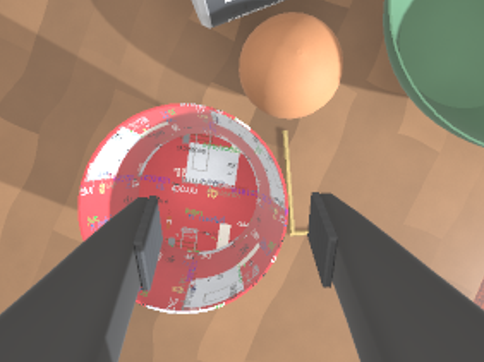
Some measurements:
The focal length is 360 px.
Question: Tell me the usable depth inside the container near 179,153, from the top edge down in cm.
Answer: 9

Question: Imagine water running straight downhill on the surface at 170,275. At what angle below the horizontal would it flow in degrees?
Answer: 85

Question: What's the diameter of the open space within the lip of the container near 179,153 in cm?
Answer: 10

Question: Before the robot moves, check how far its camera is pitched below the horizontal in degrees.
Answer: 86

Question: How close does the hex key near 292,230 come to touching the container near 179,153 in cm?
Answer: 2

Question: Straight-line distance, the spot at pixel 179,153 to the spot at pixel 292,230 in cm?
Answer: 10

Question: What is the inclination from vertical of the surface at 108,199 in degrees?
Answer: 5

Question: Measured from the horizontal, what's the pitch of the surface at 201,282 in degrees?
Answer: 85

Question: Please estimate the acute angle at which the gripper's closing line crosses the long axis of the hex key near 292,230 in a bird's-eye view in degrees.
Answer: 87

